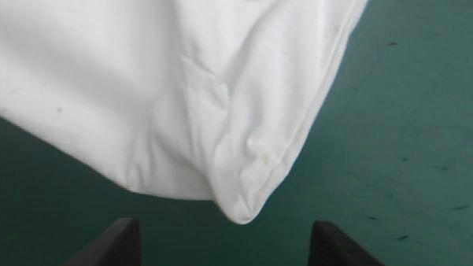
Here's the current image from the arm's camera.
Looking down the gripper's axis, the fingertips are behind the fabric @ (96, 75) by 93 mm.
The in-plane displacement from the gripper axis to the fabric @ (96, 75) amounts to 64 mm left and 37 mm up.
